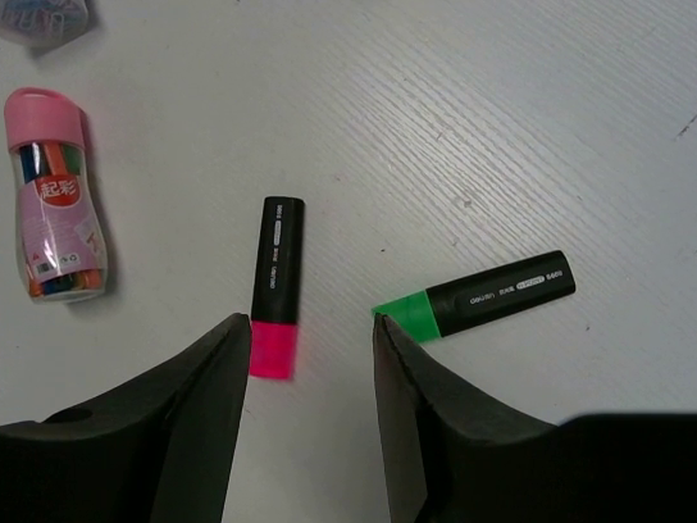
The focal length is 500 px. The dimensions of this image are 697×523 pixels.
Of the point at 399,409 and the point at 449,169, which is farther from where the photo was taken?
the point at 449,169

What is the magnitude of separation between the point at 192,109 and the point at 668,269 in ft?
0.935

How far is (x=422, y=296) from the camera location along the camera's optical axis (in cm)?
27.1

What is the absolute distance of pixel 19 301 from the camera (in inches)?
13.28

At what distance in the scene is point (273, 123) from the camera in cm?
30.3

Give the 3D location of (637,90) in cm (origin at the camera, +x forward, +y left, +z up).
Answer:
(26.4, -14.9, 8.9)

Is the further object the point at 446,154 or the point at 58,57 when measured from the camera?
the point at 58,57

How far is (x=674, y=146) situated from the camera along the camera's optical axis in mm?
260

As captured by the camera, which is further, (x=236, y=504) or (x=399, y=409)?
(x=236, y=504)

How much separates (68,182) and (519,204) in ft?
0.863

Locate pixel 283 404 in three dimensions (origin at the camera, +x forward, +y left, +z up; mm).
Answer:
(298, 39, -86)

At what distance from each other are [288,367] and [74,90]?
23.5cm

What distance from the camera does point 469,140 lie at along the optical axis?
0.280 meters

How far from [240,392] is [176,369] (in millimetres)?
38

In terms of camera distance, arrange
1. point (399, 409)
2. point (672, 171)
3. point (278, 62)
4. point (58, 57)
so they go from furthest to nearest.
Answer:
point (58, 57)
point (278, 62)
point (672, 171)
point (399, 409)

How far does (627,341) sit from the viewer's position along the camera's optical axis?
26.2 centimetres

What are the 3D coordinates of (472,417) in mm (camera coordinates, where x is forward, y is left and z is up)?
(77, -19, -24)

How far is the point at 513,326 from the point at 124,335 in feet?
0.787

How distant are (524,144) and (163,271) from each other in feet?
0.747

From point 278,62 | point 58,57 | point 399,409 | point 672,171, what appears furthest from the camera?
point 58,57

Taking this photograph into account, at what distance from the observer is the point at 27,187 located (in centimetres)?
29.0

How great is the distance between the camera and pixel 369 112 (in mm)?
291

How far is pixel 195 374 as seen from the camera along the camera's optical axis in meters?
0.095
